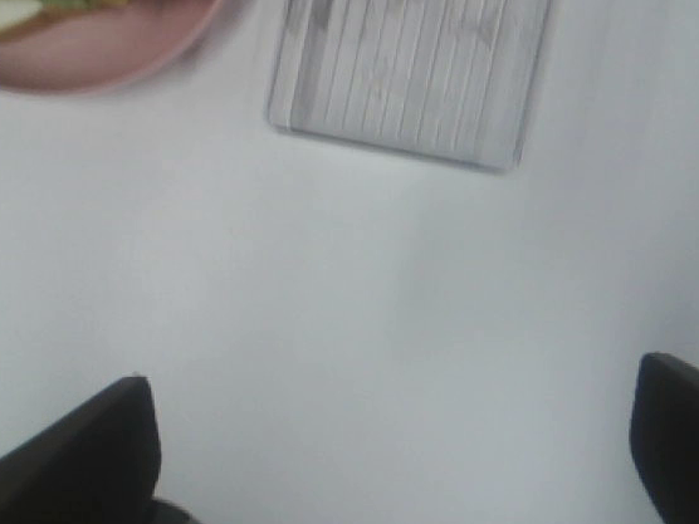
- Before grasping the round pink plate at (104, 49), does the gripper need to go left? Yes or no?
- yes
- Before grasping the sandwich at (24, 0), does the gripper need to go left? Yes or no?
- yes
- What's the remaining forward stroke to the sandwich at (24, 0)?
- roughly 25.3 centimetres
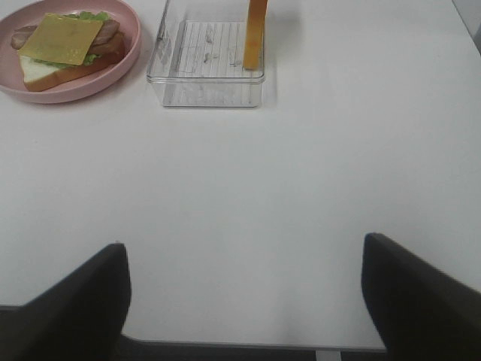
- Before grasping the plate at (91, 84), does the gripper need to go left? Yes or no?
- yes
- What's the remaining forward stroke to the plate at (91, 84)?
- roughly 35.0 centimetres
